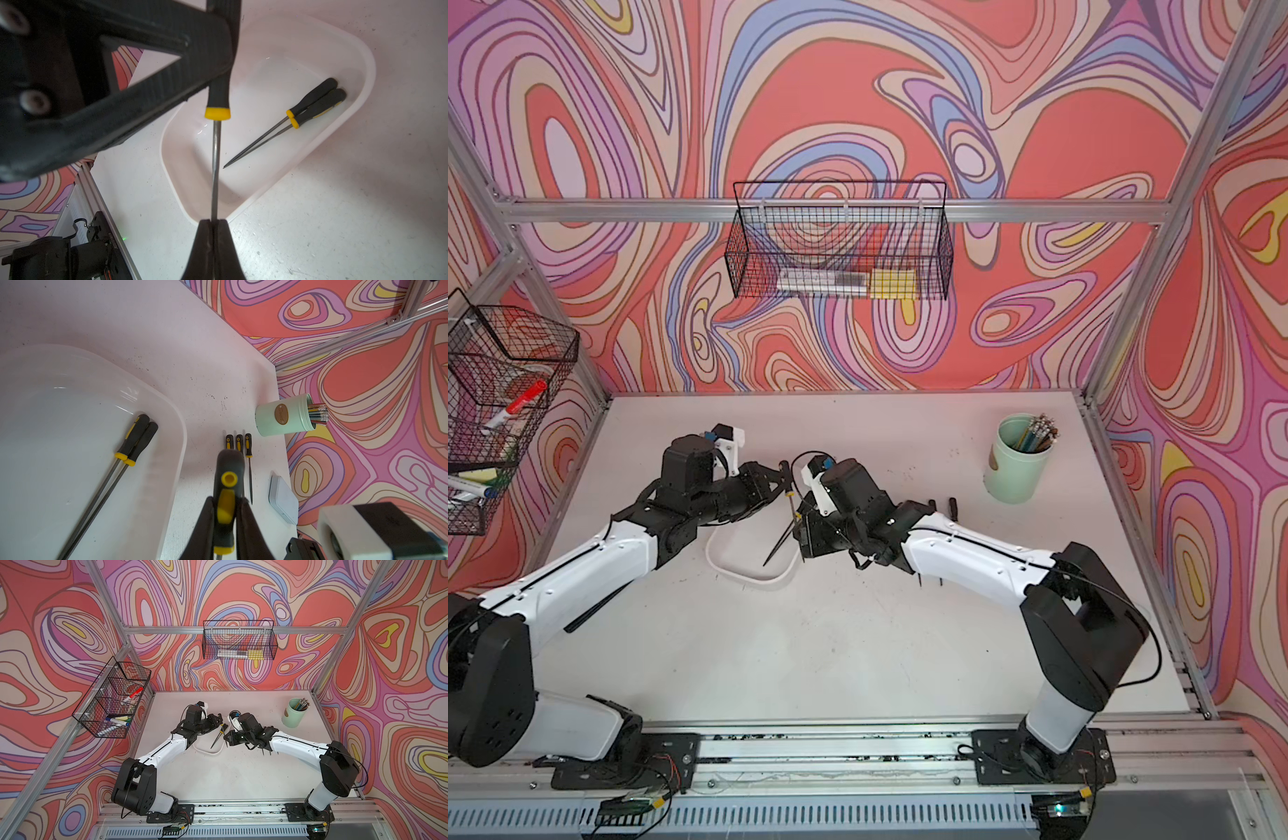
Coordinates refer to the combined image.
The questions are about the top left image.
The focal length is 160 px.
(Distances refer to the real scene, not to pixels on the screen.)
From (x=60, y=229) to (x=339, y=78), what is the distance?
801mm

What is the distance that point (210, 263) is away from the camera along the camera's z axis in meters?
0.066

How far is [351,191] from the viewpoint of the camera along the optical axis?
17.2 centimetres

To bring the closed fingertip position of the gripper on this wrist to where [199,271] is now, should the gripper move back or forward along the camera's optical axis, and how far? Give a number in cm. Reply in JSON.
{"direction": "back", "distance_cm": 3.6}

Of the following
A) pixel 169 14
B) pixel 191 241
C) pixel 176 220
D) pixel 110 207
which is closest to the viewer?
pixel 169 14

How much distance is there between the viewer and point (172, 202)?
0.981 feet

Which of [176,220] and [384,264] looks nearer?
[384,264]

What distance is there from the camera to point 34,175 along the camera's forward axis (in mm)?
51

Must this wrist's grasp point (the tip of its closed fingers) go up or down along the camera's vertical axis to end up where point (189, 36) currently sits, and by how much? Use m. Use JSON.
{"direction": "up", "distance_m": 0.087}

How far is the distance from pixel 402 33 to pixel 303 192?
20.4cm

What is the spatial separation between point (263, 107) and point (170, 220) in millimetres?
248

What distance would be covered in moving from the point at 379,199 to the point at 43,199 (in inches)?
30.18

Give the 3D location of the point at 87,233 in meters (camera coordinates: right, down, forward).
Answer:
(-0.331, 0.223, 0.400)

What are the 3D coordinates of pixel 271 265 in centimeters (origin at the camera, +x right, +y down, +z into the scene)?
(6.8, 14.5, 19.5)

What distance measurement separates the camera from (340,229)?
0.556 feet

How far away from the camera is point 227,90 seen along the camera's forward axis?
0.071 metres

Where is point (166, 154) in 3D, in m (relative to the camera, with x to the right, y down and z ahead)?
(-0.083, 0.022, 0.254)

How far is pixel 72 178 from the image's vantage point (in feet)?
1.654

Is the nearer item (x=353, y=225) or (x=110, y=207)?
(x=353, y=225)

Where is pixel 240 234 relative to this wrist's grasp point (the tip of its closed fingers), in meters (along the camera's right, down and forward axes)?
(0.032, 0.075, 0.126)

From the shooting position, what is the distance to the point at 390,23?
0.187 metres

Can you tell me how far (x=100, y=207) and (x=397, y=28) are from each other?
638mm

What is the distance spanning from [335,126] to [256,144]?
10.7 cm

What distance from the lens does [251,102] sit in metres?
0.252

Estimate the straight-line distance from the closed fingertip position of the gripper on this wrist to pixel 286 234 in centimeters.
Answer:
14.3

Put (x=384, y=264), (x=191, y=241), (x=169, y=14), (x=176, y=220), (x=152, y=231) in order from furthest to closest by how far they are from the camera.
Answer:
(x=152, y=231), (x=176, y=220), (x=191, y=241), (x=384, y=264), (x=169, y=14)

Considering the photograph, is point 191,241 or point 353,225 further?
point 191,241
